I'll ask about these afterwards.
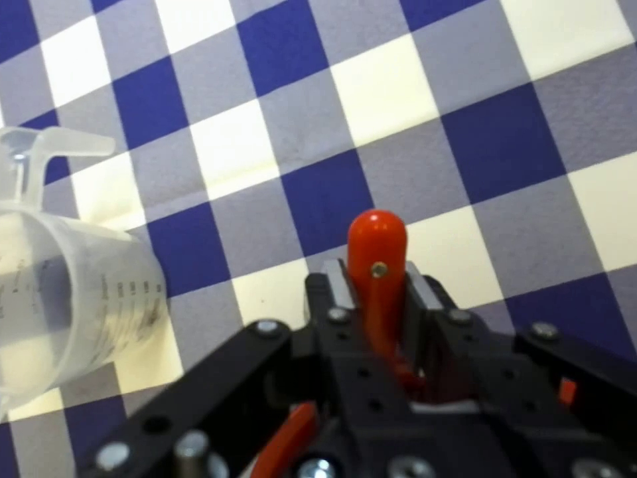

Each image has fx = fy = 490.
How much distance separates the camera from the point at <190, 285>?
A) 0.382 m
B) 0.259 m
B
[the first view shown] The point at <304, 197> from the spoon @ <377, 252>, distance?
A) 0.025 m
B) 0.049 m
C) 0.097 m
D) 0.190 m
C
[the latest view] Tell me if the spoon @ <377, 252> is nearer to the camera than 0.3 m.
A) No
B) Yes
B
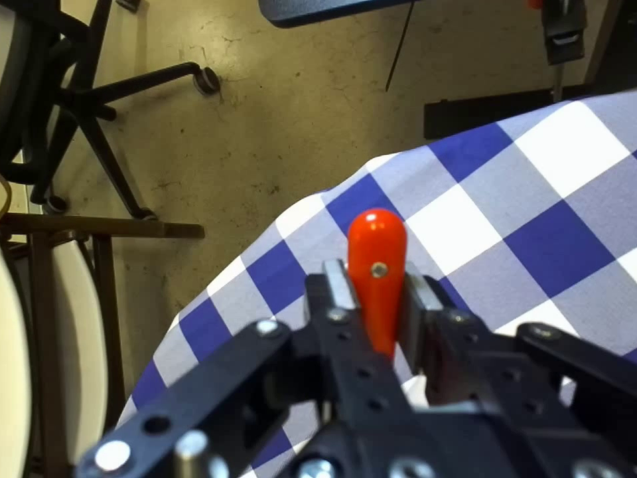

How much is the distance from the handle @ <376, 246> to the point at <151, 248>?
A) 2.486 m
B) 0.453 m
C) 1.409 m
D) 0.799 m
C
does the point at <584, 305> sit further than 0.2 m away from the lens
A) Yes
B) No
A
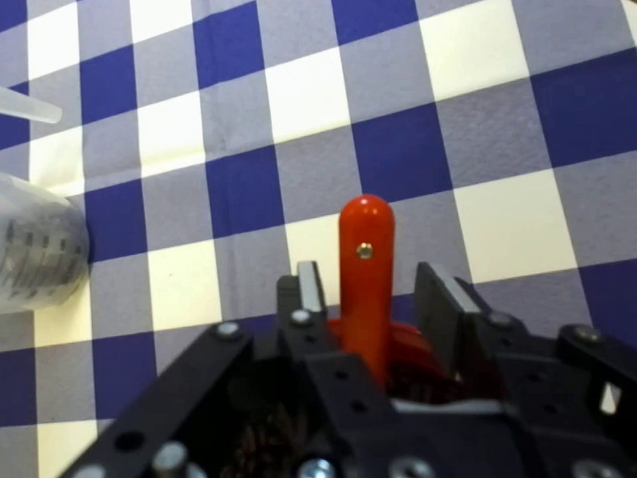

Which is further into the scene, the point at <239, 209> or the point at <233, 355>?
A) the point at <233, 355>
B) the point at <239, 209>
B
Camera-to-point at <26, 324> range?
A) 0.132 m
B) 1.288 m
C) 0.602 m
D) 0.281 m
D
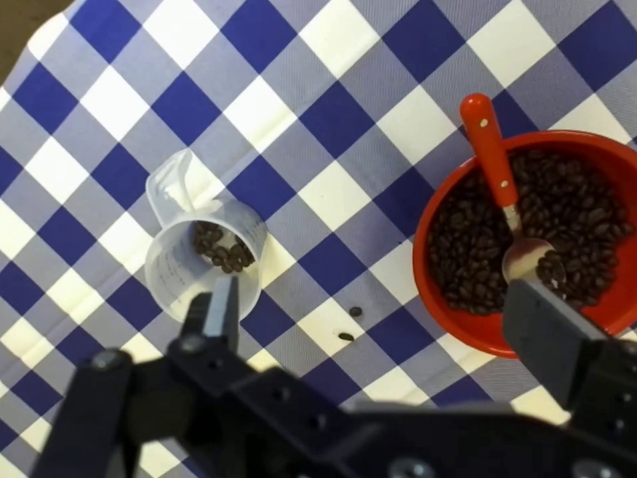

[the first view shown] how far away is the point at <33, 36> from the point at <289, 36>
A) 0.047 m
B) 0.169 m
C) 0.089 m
B
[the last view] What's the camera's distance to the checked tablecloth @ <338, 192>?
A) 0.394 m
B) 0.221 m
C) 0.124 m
A
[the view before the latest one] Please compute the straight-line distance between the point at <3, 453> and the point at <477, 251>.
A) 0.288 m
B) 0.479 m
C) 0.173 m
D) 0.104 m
A
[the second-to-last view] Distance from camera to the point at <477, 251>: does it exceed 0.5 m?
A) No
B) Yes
A
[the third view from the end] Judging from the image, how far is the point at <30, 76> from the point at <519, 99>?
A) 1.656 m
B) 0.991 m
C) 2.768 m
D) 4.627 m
B
